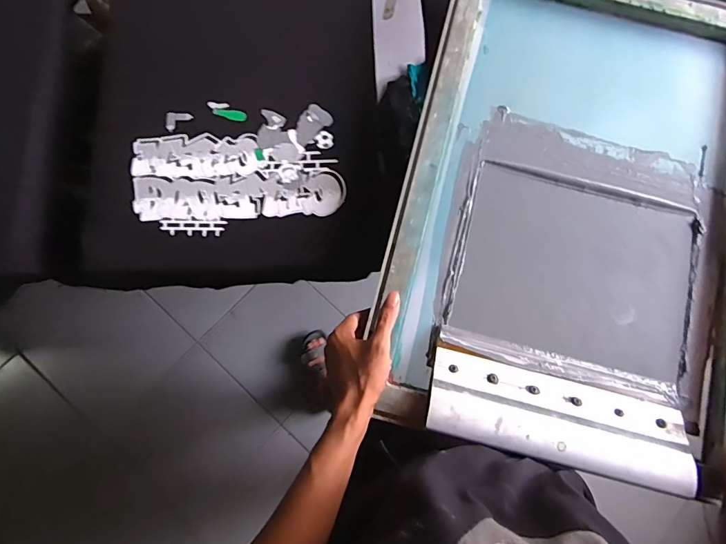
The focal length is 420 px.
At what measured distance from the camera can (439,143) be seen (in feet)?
1.787

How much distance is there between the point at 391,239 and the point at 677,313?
1.270 ft

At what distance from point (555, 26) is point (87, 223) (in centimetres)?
73.0

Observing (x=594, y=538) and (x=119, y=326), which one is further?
(x=119, y=326)

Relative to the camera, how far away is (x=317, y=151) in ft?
2.031

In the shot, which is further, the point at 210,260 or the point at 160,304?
the point at 160,304

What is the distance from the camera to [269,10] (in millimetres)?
736

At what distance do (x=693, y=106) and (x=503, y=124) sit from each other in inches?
11.35

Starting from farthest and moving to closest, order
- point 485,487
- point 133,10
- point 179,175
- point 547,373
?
1. point 133,10
2. point 179,175
3. point 547,373
4. point 485,487

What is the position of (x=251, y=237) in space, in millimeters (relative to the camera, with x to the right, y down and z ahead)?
(-154, -49, 603)

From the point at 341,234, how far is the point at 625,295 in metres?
0.398

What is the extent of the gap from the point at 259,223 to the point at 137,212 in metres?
0.166

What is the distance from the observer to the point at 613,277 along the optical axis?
537mm

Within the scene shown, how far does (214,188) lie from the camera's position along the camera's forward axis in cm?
60.7

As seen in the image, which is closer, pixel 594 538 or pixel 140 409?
pixel 594 538

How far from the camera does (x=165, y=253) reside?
60.2cm

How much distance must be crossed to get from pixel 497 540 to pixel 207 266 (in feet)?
1.661

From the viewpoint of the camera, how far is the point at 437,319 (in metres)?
0.527

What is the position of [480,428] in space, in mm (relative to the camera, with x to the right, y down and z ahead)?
(129, 170, 445)

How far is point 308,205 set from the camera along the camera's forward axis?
0.599 m

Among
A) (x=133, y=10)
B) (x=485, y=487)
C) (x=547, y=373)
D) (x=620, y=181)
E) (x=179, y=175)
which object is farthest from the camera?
(x=133, y=10)

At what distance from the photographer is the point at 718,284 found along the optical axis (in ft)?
1.677

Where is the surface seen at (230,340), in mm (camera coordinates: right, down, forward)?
(-480, 250, 1572)
